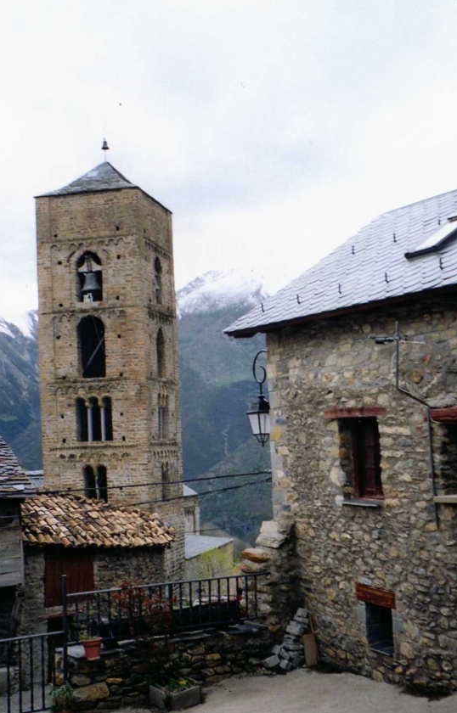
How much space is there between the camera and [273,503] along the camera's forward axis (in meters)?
8.51

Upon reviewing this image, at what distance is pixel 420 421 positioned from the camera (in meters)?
6.52

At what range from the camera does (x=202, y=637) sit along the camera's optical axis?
7.52 meters

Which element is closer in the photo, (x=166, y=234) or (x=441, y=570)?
(x=441, y=570)

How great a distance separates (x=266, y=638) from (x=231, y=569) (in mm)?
26394

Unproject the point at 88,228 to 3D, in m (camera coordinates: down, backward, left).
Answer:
(-4.44, -25.62, 4.86)

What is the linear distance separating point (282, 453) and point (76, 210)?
19.5 meters

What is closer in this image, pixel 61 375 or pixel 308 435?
pixel 308 435

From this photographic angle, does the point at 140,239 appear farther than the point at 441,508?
Yes

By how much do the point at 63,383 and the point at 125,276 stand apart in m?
4.26

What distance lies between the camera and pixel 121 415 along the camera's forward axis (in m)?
24.9

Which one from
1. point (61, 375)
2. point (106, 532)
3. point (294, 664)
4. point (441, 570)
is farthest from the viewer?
point (61, 375)

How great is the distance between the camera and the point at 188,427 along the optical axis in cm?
6098

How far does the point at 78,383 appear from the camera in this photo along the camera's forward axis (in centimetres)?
2519

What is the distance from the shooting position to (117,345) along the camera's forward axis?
25.2m

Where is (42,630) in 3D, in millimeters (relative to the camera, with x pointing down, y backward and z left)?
(4724, -12543, 3200)

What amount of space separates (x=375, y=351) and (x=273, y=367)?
167cm

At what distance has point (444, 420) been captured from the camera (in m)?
6.29

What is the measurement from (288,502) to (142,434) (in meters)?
17.1

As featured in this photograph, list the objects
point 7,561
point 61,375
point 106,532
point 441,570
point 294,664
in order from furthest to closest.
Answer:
point 61,375 > point 106,532 > point 7,561 > point 294,664 > point 441,570

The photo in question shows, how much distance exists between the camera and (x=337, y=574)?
7433 mm

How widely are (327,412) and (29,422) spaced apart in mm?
33104

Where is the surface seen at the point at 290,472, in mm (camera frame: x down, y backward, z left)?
(1275, -8106, -686)
